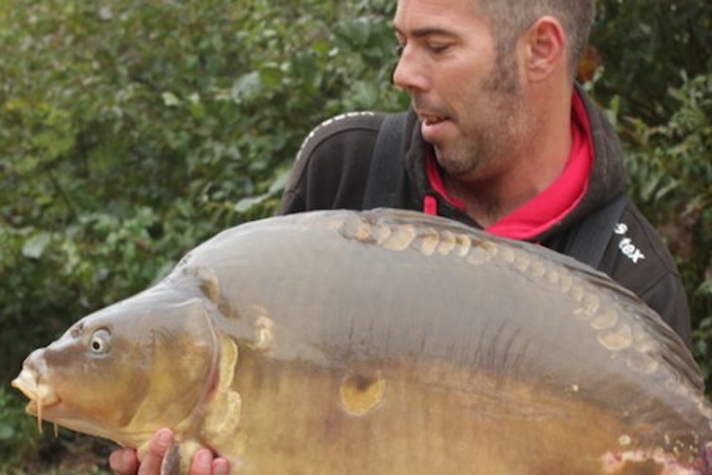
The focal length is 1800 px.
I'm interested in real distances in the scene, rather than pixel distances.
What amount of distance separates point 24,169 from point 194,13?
0.71m

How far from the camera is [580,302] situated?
189 centimetres

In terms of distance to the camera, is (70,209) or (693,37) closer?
(693,37)

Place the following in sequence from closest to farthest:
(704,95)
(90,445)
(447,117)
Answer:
(447,117), (704,95), (90,445)

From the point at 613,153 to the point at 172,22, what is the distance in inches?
131

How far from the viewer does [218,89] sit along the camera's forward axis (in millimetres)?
4798

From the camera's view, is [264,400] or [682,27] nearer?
[264,400]

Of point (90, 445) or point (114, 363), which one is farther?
point (90, 445)

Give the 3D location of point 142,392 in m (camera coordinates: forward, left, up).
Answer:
(1.77, 0.21, -0.15)

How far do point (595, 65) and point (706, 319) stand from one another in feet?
2.03

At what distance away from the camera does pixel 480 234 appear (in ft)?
6.30

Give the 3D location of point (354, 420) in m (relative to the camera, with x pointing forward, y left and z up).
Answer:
(1.79, 0.00, -0.18)

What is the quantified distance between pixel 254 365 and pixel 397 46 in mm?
2382

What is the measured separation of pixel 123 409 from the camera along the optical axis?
70.0 inches

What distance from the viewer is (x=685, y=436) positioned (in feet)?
6.02

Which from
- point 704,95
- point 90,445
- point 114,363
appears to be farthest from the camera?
point 90,445

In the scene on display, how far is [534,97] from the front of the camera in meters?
2.27

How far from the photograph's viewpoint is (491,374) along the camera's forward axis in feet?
6.01

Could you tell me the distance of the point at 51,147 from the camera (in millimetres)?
5495

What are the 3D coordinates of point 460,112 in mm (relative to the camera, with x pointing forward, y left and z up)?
(2216, -128, 153)

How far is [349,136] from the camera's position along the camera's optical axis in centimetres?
236

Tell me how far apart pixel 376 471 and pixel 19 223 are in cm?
403

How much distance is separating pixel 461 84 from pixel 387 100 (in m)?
1.76
